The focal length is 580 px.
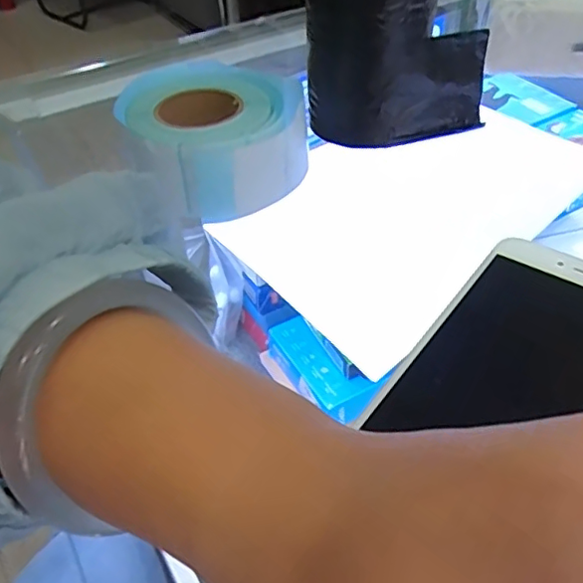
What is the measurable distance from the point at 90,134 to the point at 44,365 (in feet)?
1.097

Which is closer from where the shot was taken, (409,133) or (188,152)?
(188,152)

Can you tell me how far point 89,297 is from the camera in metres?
0.154

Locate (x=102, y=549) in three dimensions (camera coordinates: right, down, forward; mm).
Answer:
(-161, 220, 495)

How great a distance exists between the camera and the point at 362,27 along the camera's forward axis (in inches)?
11.71

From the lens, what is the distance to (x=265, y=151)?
272 mm

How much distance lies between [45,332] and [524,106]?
59.7 cm

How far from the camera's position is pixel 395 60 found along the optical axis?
0.300 metres

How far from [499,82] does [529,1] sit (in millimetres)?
306

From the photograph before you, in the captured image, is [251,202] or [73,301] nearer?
[73,301]

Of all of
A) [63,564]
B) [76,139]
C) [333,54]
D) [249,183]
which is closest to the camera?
[249,183]

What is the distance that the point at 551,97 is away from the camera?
62.2 centimetres

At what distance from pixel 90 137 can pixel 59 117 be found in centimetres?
2.7

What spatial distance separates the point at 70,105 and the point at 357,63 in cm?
23.0

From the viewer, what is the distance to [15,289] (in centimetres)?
15.4

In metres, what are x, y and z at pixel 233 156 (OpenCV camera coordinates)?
(-0.027, -0.062, 0.265)

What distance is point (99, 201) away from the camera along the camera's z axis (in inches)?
6.98

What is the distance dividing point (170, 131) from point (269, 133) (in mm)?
46

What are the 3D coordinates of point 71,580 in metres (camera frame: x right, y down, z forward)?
(-0.177, 0.232, 0.466)

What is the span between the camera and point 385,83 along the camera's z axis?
0.306m

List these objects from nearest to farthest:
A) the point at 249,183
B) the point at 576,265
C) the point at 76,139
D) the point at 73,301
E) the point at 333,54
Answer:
the point at 73,301
the point at 576,265
the point at 249,183
the point at 333,54
the point at 76,139

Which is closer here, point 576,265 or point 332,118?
point 576,265

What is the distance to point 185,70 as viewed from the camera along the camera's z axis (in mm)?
321
